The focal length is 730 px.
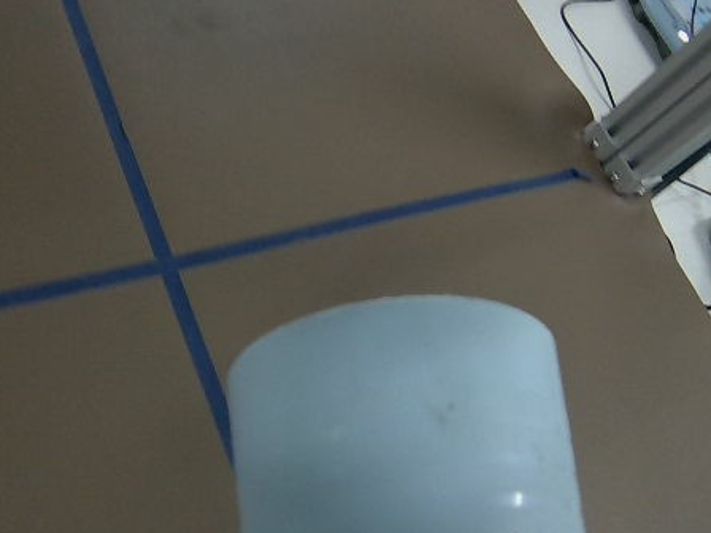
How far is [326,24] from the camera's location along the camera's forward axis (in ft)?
1.84

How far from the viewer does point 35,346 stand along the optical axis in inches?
14.45

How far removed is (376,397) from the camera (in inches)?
4.29

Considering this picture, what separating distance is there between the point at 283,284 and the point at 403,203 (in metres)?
0.12

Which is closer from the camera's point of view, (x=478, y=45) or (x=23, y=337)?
(x=23, y=337)

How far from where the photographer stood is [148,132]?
1.481 feet

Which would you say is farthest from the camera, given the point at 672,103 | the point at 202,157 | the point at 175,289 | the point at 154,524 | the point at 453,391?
the point at 672,103

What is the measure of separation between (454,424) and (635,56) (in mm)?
917

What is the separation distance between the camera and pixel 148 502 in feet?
1.16

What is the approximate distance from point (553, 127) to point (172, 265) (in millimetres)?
351

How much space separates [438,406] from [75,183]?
1.177 ft

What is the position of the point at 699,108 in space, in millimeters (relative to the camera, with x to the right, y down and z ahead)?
(246, -113, 524)

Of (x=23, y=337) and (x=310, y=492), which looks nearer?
(x=310, y=492)

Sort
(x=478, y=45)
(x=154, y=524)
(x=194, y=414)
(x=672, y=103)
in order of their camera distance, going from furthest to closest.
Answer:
(x=478, y=45)
(x=672, y=103)
(x=194, y=414)
(x=154, y=524)

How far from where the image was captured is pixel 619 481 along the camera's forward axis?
471 millimetres

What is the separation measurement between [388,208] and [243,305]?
0.429 ft

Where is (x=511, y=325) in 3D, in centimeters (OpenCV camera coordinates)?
(2.6, 1.0, 12.1)

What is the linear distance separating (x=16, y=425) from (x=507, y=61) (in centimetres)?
47.6

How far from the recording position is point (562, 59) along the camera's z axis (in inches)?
33.49

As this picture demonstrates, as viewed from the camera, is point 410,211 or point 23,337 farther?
point 410,211

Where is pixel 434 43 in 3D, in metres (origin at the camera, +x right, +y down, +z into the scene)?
(0.065, -0.184, 0.601)

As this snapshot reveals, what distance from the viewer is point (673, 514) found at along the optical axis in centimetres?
47.6

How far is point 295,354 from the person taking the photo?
0.12 m
